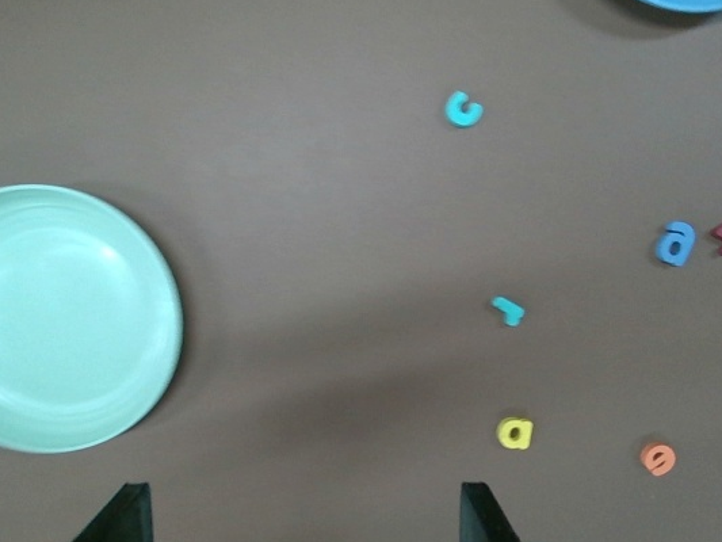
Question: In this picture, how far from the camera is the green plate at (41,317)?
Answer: ~38.4 centimeters

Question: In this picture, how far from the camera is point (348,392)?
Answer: ~41.8 centimeters

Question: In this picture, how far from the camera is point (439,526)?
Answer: ~43.2 centimeters

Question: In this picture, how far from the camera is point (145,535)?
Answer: ~14.0 centimeters

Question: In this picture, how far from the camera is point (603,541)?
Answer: ~44.6 centimeters

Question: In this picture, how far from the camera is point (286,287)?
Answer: ~40.8 centimeters

